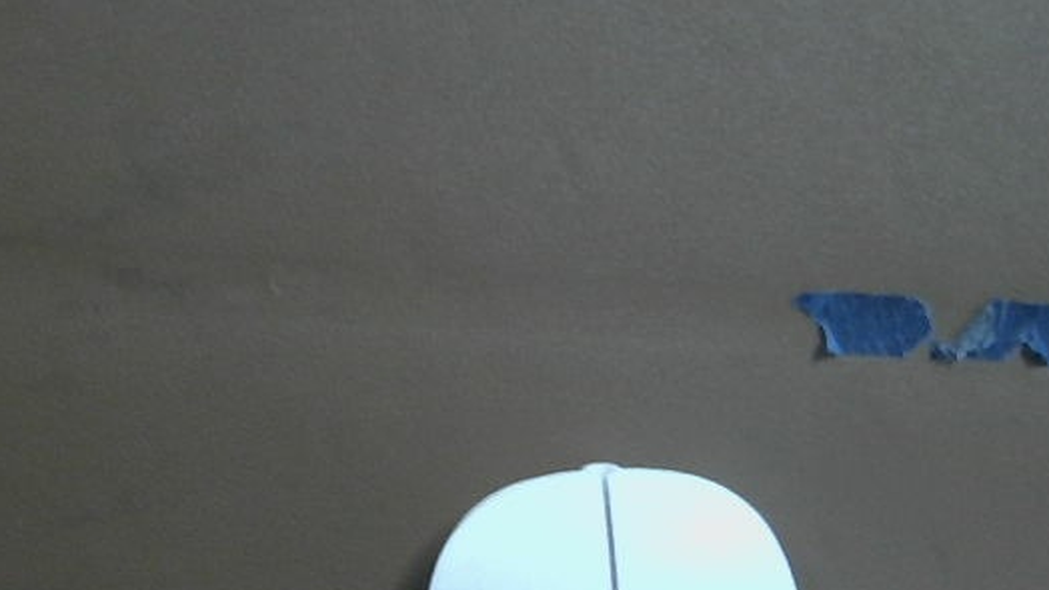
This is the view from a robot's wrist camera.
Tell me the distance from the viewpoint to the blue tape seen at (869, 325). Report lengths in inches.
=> Approximately 6 in.
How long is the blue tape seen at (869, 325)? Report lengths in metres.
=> Approximately 0.02 m.
